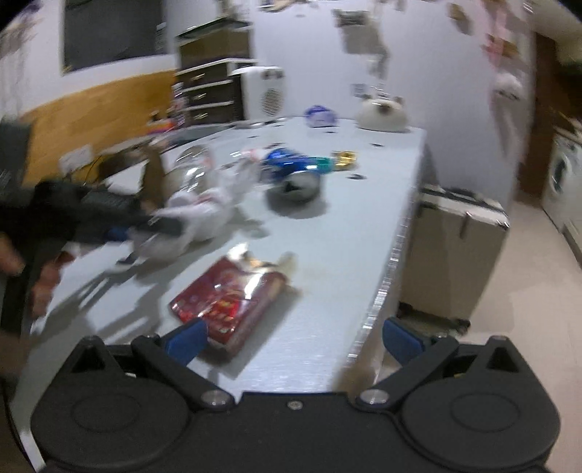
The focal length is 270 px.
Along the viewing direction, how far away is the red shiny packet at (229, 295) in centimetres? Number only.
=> 16.2
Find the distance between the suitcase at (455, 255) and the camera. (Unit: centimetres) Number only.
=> 84.5
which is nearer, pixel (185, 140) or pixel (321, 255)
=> pixel (321, 255)
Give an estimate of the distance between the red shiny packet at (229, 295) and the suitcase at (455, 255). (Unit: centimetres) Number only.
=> 91.0
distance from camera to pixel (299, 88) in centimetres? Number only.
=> 100.6
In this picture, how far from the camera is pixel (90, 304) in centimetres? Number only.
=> 20.2
